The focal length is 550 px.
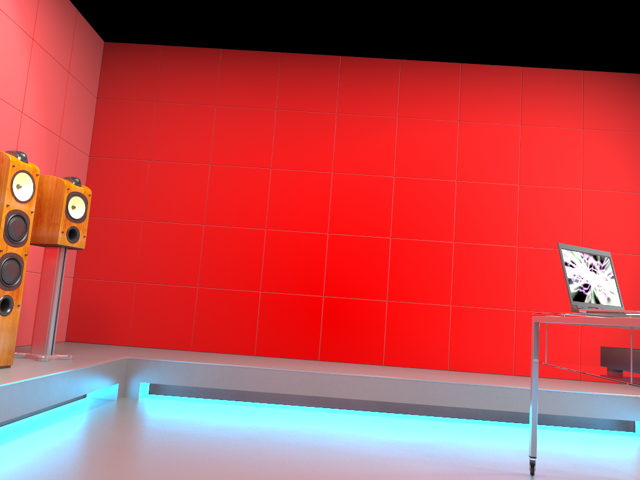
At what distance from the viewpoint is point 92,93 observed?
4.53m

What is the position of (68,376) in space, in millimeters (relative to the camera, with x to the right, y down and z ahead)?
(-1246, 676, 2745)

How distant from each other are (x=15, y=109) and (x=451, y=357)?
3.50m

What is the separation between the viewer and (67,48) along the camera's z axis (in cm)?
408

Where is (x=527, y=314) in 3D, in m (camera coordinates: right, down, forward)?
(1.62, 0.58, 4.31)

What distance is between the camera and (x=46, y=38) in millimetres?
3780

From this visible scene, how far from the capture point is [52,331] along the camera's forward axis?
3.13 m

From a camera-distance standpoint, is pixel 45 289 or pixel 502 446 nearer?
pixel 502 446

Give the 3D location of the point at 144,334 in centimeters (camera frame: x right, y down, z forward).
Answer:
(-138, 74, 435)

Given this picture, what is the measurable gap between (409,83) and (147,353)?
116 inches

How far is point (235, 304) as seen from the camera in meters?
4.37

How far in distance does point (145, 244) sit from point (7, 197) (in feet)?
6.07

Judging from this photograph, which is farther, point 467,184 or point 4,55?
point 467,184

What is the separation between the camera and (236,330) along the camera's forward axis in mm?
4340

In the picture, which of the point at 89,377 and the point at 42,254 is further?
the point at 42,254

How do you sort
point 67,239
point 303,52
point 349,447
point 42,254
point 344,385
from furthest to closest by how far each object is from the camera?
point 303,52
point 42,254
point 344,385
point 67,239
point 349,447

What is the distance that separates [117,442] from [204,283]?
2050 millimetres

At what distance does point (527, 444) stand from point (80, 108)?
3912mm

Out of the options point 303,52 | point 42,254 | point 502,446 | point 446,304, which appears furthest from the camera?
point 303,52

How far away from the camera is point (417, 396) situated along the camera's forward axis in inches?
137

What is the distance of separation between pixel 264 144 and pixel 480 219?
6.06ft

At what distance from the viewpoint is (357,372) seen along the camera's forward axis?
367 centimetres

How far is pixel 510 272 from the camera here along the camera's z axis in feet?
14.3
